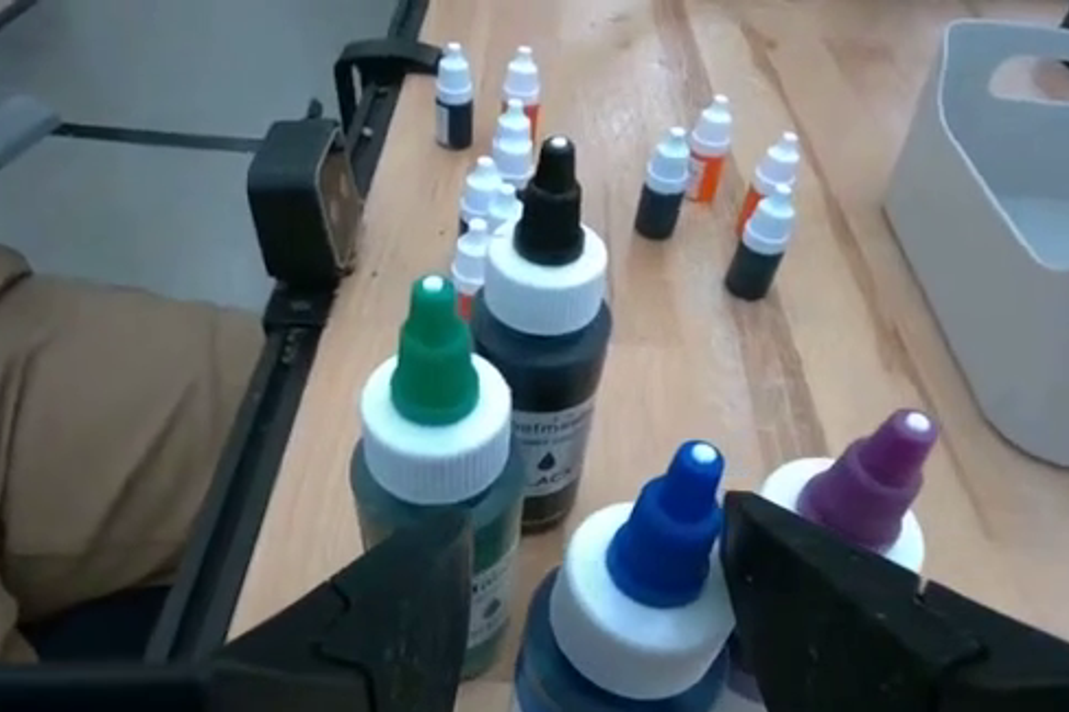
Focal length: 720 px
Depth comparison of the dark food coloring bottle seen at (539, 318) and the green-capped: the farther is the dark food coloring bottle.
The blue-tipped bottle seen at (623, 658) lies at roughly 10.1 cm from the camera.
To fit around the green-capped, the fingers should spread 1.2 cm.
